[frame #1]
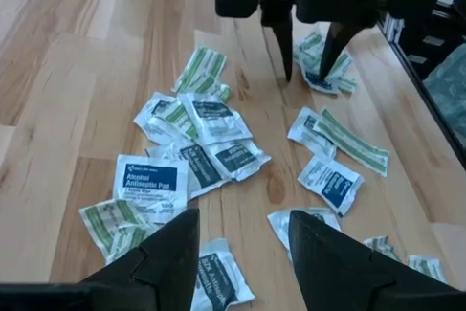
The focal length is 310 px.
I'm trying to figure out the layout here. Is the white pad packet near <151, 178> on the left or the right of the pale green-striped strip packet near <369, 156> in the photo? left
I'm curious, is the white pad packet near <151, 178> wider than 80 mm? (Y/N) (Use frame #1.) N
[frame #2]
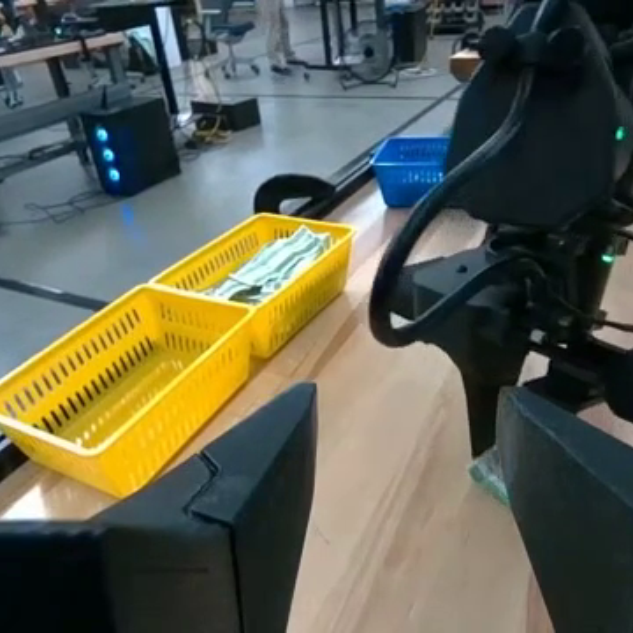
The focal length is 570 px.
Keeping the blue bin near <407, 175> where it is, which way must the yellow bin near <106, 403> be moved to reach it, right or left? right
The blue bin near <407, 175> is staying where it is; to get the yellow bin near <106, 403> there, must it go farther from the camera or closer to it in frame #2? farther
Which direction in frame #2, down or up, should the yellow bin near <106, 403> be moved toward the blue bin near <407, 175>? up
